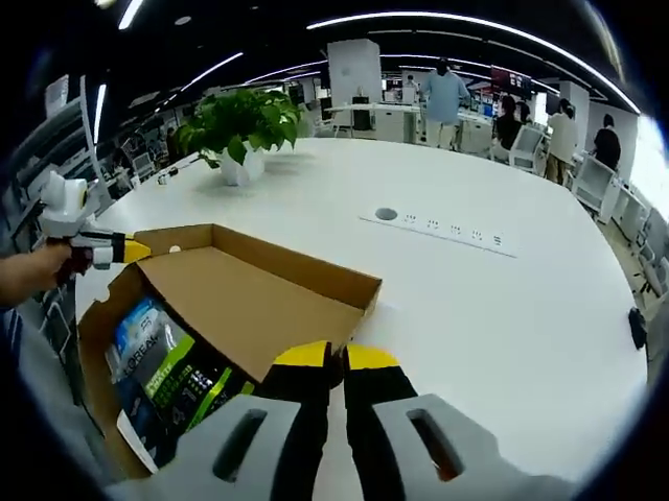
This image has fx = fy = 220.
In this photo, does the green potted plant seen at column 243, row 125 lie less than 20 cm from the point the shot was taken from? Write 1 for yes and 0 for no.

0

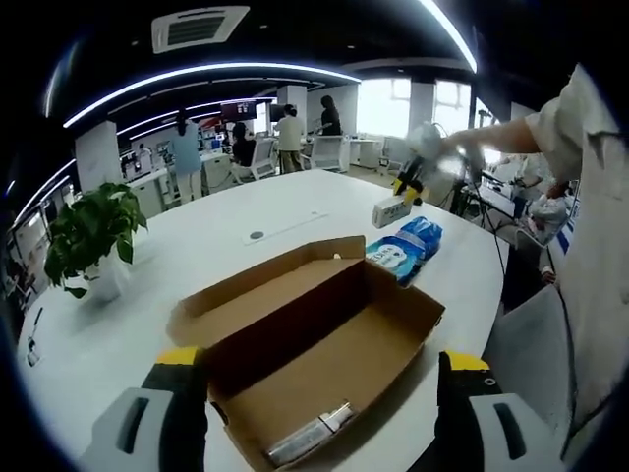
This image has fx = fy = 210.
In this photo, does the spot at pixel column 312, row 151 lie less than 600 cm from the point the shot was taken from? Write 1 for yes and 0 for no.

1

